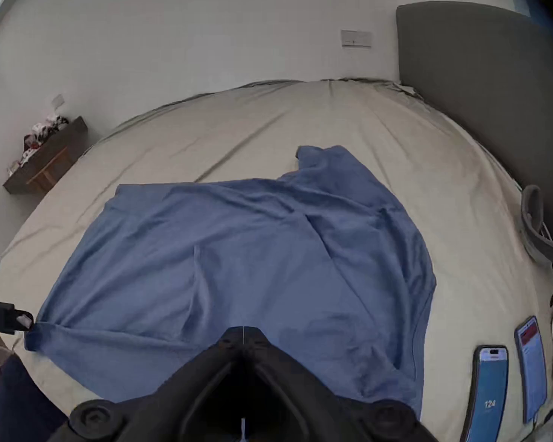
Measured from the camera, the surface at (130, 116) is 127.4 cm away.
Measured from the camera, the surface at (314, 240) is 31.2 cm away.
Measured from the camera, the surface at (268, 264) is 29.1 cm away.
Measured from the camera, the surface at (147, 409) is 3.8 cm away.
